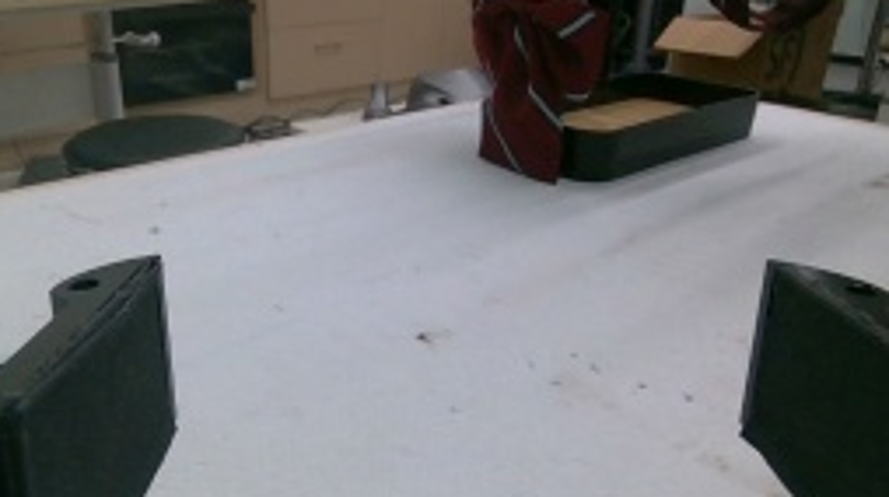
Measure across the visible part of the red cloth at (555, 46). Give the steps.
Physical span: about 7.0 cm
Endpoints: (478, 51), (604, 43)
Apparent span = sqrt((604 - 478)^2 + (51 - 43)^2) = 126 px
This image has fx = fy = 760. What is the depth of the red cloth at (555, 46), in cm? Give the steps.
Depth = focal length * physical span / apparent span = 760 * 7.0 / 126 = 42.2 cm
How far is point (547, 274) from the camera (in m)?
0.319
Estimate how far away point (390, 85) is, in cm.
333.7
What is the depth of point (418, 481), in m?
0.201
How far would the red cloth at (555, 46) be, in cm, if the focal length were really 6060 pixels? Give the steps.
Depth = focal length * physical span / apparent span = 6060 * 7.0 / 126 = 336.7 cm
